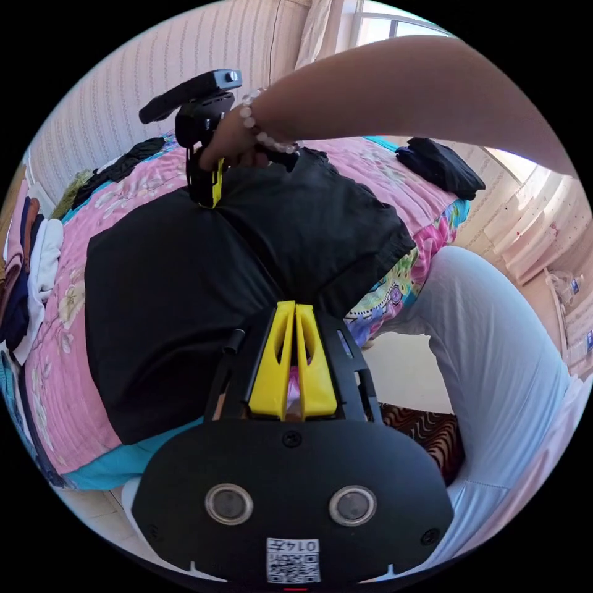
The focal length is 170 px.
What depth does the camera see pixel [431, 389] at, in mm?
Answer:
I'd say 782 millimeters.
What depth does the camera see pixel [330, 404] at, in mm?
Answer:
I'd say 62 millimeters.
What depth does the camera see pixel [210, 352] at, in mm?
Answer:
I'd say 159 millimeters.
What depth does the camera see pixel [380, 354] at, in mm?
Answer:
I'd say 847 millimeters.
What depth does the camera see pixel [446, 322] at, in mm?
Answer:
I'd say 261 millimeters.
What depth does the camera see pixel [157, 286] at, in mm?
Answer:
I'd say 172 millimeters.
